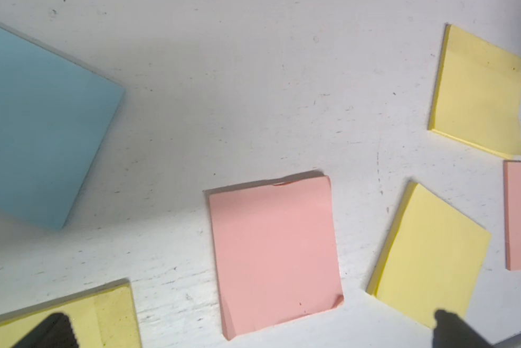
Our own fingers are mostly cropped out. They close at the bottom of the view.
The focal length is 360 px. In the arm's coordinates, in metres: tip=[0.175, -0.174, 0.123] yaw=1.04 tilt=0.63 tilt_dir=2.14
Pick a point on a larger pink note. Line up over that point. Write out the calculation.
Larger pink note: pixel (275, 254)
Where the gripper would land: (198, 241)
Error right in the picture ≈ 0.045 m
Error up in the picture ≈ -0.009 m
Picture right, in the arm's axes = (cos(yaw), sin(yaw)) = (cos(1.04), sin(1.04)) = (0.506, 0.862)
Picture up, in the arm's axes = (-sin(yaw), cos(yaw)) = (-0.862, 0.506)
Move = error right × picture right + error up × picture up = 0.045 × (0.506, 0.862) + (-0.009) × (-0.862, 0.506) = (0.031, 0.034) m
New position = tip + move = (0.175, -0.174) + (0.031, 0.034) = (0.206, -0.140) m
Length of the move = √(0.031² + 0.034²) = 0.046 m
Lined up already (within 0.02 m)? 0.046 ≥ 0.02, so no
